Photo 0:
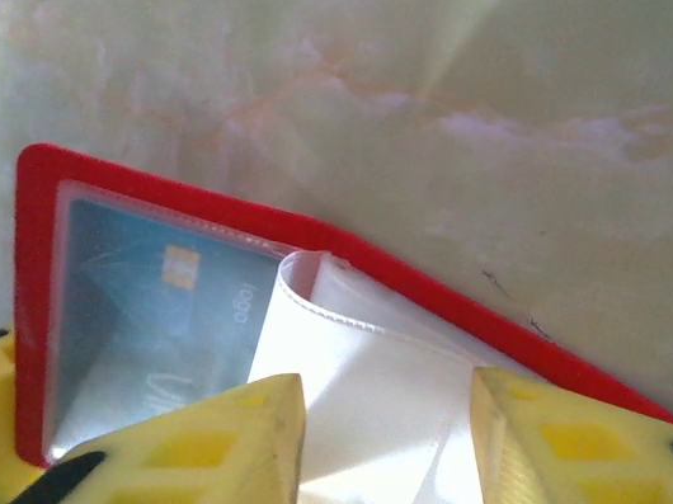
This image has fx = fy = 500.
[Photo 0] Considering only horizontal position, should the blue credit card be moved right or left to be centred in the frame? right
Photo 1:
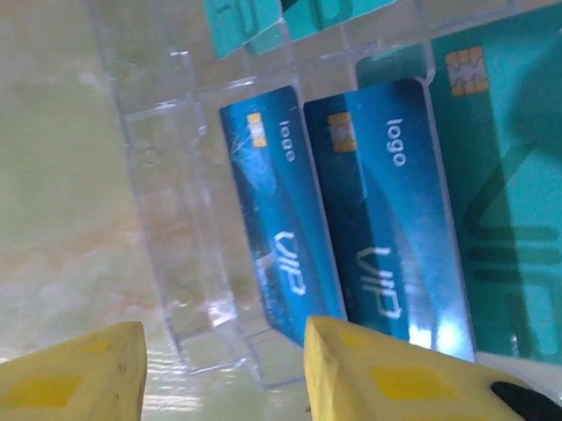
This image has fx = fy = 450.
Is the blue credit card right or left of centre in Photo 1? right
